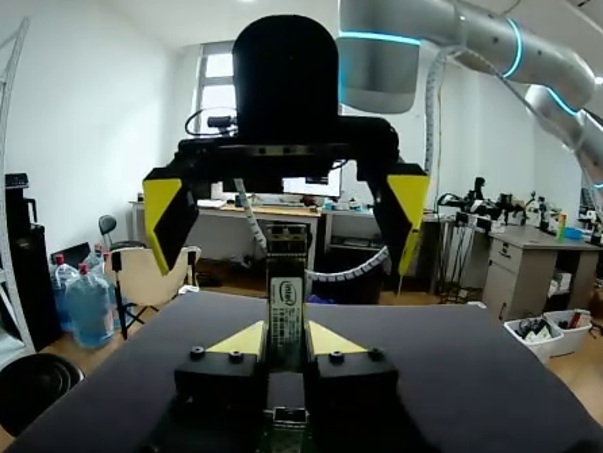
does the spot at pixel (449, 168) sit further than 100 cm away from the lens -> yes
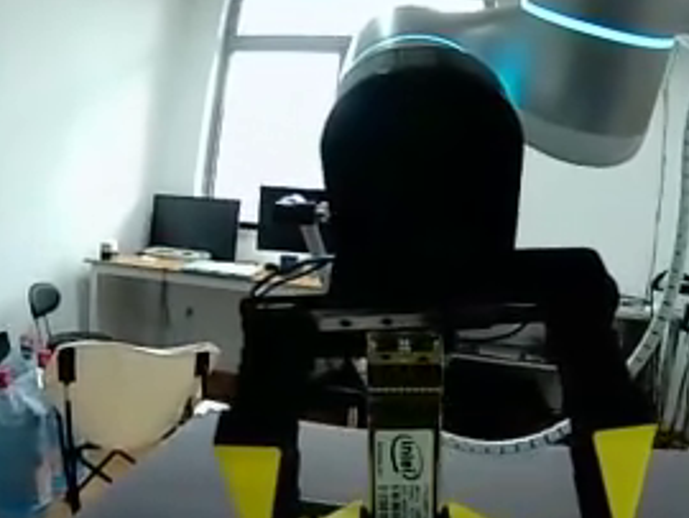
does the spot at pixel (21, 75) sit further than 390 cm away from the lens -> no
